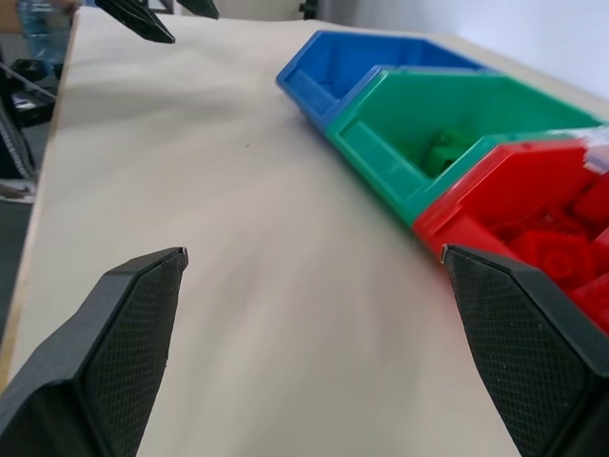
### Depth estimate for pixel (x=267, y=154), please.
307 millimetres

### What's the camera depth reading for pixel (x=148, y=345)?
75 millimetres

### Please tell me the depth of pixel (x=157, y=384) as seen from the camera.
79 millimetres

